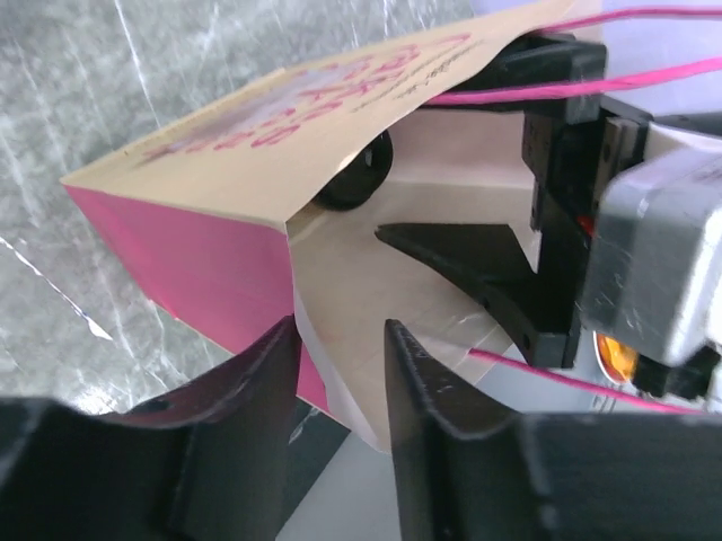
which farther the spot at [407, 448] vs the spot at [27, 159]: spot at [27, 159]
the spot at [102, 293] observed depth (inches): 13.1
the spot at [107, 319] distance from lens (inches): 13.2
closer: the spot at [681, 215] or the spot at [388, 26]: spot at [681, 215]
real distance the spot at [102, 293] to the spot at [687, 229] (inches): 14.2
